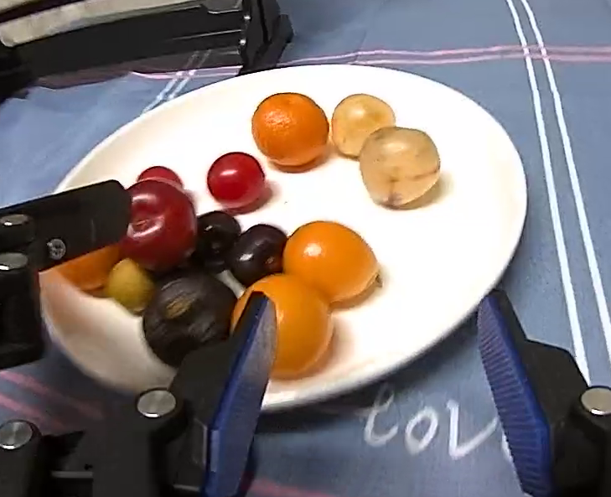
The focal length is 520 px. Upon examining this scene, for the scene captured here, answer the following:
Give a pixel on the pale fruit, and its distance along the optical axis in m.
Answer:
(401,168), 0.248 m

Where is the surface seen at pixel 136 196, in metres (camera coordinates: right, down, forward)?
(-0.071, -0.020, 0.208)

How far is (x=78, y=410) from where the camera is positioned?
0.21m

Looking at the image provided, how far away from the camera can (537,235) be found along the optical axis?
22.5 cm

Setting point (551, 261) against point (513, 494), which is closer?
point (513, 494)

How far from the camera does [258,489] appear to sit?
0.17 m

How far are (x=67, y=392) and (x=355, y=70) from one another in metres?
0.26

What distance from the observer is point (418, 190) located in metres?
0.25

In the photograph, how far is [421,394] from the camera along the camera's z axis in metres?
0.19

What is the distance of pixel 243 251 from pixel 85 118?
276 mm

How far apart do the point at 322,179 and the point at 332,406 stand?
0.14m

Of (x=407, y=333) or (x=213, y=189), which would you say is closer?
(x=407, y=333)

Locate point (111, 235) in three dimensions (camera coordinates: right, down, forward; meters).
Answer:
(-0.057, -0.002, 0.143)

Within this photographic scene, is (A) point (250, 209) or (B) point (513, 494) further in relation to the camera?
(A) point (250, 209)

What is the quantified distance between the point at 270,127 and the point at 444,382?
16.9 centimetres

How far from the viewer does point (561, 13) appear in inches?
14.56

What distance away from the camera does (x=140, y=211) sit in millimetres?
206

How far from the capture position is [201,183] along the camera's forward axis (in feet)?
1.01
